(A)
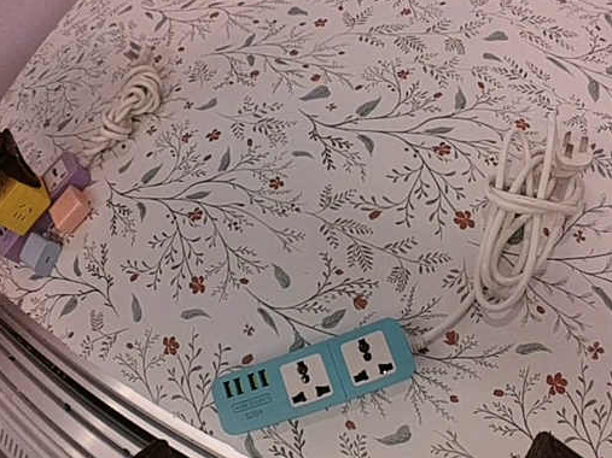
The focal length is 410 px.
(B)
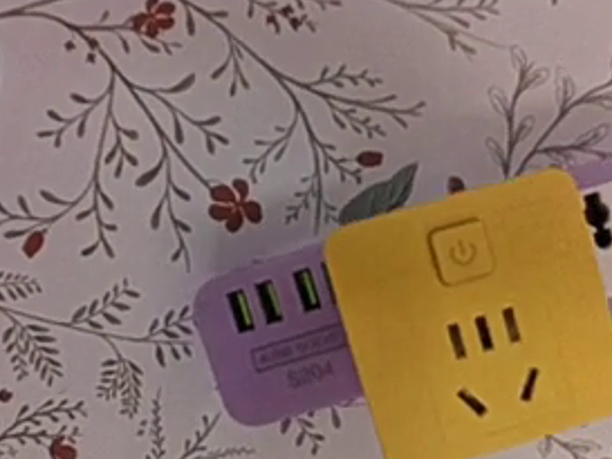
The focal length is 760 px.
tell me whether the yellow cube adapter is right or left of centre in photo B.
right
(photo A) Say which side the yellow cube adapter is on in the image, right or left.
left
